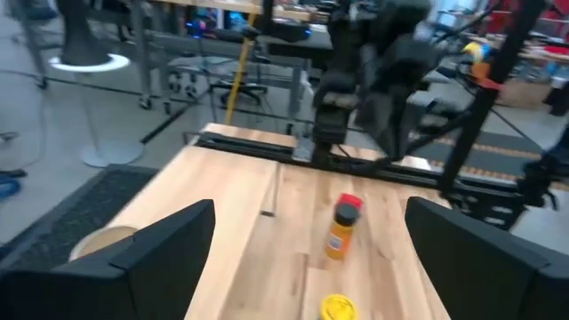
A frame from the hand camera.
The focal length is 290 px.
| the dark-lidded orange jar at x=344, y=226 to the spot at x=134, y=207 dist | 1.2 feet |
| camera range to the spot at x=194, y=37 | 7.5 feet |
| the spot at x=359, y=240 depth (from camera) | 2.1 feet |
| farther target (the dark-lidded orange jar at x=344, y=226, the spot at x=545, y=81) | the spot at x=545, y=81 |
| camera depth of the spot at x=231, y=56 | 7.9 feet |
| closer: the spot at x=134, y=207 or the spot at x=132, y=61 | the spot at x=134, y=207 |
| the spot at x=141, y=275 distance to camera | 0.2 feet |
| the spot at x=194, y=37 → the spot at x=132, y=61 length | 5.6 feet |
